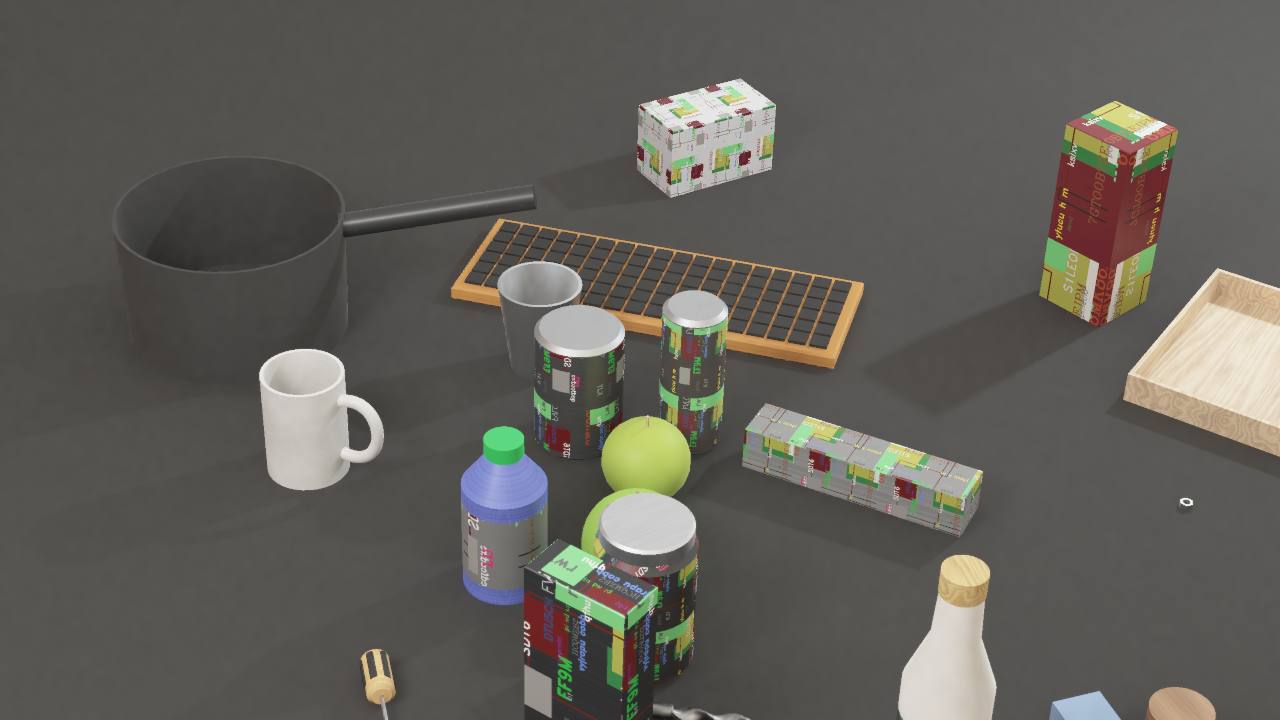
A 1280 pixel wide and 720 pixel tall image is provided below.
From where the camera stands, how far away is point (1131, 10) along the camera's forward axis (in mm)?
2529

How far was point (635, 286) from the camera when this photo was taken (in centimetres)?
198.0

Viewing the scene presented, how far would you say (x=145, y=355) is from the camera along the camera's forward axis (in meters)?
1.879

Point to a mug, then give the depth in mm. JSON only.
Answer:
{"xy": [311, 420], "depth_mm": 1704}

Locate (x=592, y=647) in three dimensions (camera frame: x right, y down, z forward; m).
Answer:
(-0.031, 0.185, 1.389)

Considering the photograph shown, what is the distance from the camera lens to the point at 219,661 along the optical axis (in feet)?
5.162

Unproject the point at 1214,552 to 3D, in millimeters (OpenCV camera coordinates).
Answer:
(455, 152, 1708)

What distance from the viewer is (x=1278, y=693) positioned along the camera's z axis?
157.6 centimetres

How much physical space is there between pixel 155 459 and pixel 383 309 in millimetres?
283

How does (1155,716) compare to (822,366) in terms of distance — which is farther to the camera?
(822,366)

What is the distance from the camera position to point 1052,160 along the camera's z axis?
7.303 feet

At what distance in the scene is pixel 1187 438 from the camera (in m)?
1.833

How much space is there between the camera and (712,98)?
215.8cm

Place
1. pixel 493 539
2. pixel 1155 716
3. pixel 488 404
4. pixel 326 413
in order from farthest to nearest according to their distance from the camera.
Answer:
pixel 488 404 → pixel 326 413 → pixel 493 539 → pixel 1155 716

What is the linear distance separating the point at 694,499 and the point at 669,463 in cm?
5.8

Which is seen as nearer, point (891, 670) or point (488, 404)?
point (891, 670)

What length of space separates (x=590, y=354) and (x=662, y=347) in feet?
0.212

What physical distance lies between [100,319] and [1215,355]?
3.281 ft
